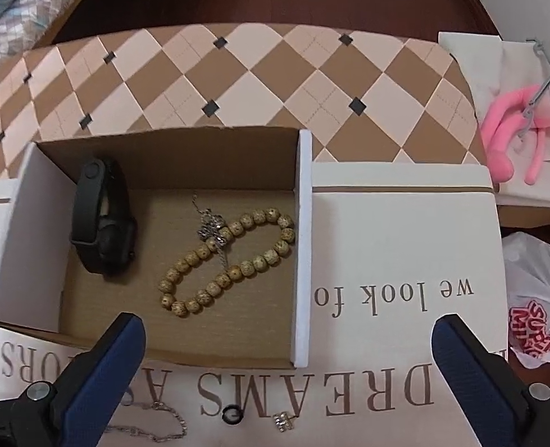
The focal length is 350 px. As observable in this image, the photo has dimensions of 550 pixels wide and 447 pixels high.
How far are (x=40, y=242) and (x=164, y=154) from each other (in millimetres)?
107

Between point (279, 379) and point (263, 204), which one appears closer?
point (279, 379)

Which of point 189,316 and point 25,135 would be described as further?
point 25,135

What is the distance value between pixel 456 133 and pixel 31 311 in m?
0.351

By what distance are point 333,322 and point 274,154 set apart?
111 millimetres

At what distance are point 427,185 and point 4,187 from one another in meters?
0.377

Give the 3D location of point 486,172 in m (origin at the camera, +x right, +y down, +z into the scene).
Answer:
(0.175, -0.042, 0.246)

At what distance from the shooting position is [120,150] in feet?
0.647

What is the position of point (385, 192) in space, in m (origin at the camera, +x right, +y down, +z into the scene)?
(0.080, -0.023, 0.242)

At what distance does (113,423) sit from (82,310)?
8.4cm

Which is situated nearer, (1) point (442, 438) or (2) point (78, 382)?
(2) point (78, 382)

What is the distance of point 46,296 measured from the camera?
0.200 metres

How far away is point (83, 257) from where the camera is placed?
0.643 ft

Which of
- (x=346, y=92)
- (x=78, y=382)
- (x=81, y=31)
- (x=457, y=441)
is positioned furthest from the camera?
(x=81, y=31)

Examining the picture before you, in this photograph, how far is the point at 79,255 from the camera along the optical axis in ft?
0.637

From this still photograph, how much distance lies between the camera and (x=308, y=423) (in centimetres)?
19.0

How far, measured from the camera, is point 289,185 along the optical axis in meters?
0.234

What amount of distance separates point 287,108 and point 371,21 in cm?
93.9

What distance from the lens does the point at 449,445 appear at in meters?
0.177

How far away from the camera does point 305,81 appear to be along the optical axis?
0.281 meters

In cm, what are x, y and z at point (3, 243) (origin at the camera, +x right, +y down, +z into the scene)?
(-16.3, 1.3, 16.0)

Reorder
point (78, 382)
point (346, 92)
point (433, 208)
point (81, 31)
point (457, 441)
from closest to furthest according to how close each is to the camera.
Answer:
point (78, 382), point (457, 441), point (433, 208), point (346, 92), point (81, 31)

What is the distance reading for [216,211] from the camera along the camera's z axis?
23.9 centimetres
